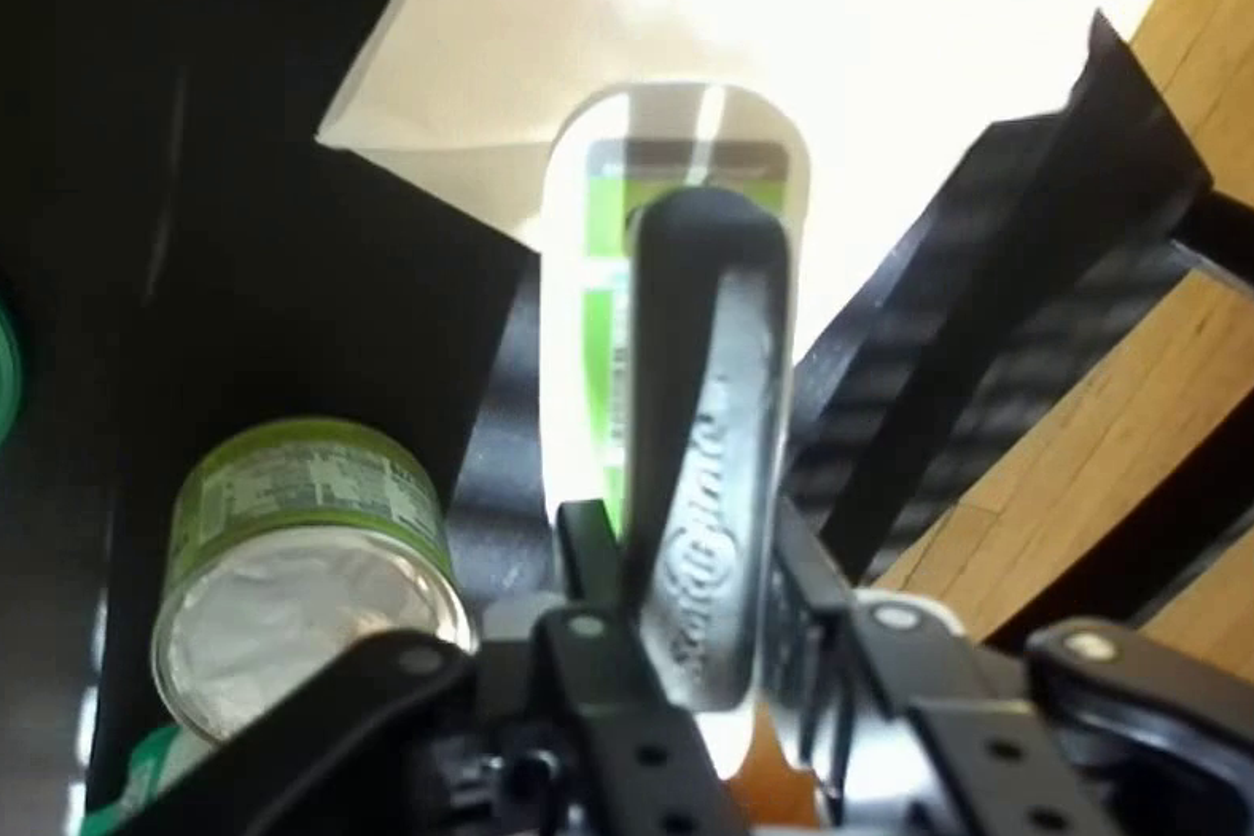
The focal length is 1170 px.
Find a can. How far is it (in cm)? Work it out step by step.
Position in the image: (311, 548)
Opposite edges: (160, 614), (438, 508)
Span in the image = sqrt((438 - 160)^2 + (614 - 508)^2) = 298 px
Physical span: about 8.3 cm
Distance from the camera = focal length * physical span / span in the image = 1170 * 8.3 / 298 = 32.6 cm
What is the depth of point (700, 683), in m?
0.144
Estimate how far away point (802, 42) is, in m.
0.312
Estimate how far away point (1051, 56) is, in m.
0.321
